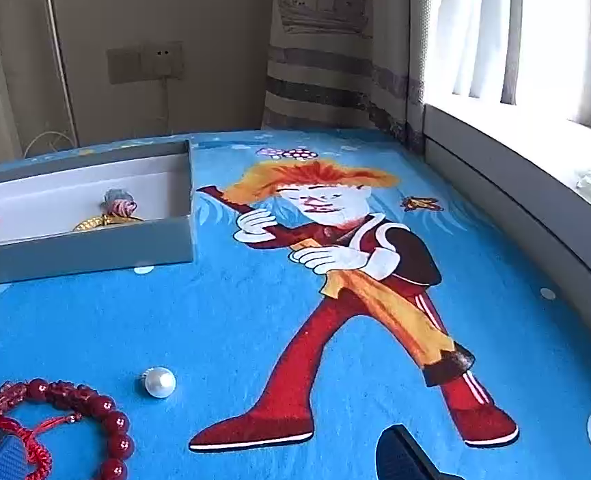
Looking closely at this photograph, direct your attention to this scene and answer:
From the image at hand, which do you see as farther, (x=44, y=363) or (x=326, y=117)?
(x=326, y=117)

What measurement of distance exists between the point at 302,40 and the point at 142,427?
0.664 m

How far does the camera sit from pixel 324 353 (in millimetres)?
206

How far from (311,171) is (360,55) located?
14.43 inches

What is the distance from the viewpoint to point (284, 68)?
0.706m

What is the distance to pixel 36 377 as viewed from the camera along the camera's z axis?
16.3 centimetres

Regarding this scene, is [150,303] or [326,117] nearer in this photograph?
[150,303]

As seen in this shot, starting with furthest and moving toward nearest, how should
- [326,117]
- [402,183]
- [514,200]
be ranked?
[326,117], [402,183], [514,200]

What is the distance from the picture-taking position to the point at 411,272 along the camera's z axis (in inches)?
10.73

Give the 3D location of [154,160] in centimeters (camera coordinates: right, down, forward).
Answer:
(-13.4, -8.1, 39.1)

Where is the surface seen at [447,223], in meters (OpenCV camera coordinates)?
(0.128, -0.017, 0.337)

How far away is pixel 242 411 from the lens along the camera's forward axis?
0.560 feet

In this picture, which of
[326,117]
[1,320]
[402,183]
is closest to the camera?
[1,320]

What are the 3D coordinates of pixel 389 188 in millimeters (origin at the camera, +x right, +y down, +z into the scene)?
(90, -50, 391)

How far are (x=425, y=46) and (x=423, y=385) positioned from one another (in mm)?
374

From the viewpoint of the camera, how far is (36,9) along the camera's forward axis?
2.508ft

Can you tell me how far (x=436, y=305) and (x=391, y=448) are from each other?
0.157m

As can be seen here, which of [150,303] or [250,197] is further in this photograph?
[250,197]

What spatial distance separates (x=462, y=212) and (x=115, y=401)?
31.8 centimetres

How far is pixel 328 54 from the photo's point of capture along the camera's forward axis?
661 mm

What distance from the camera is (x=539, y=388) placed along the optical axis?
191 millimetres

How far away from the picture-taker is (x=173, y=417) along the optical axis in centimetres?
16.4

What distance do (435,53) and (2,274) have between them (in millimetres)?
474
